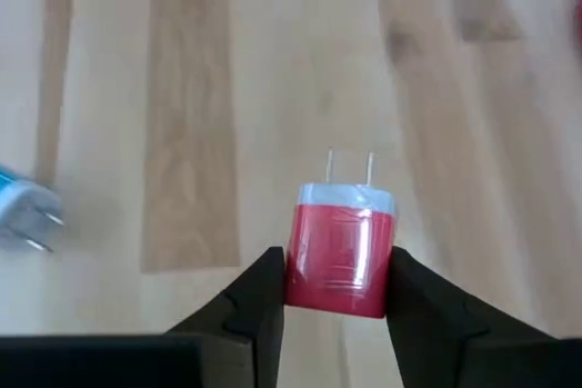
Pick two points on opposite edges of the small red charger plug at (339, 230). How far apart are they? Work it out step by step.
Physical span ≈ 2.7 cm
Edges: (293, 225), (393, 237)
Span in pixels = √((393 − 293)² + (237 − 225)²) = 101 px
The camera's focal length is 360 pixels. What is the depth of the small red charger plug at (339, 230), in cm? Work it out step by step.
Distance from the camera = focal length × physical span ÷ span in pixels = 360 × 2.7 ÷ 101 = 9.6 cm
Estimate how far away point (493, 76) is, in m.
0.199
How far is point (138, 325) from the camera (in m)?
0.159
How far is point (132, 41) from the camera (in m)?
0.201
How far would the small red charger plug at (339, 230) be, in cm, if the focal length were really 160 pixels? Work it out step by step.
Distance from the camera = focal length × physical span ÷ span in pixels = 160 × 2.7 ÷ 101 = 4.3 cm
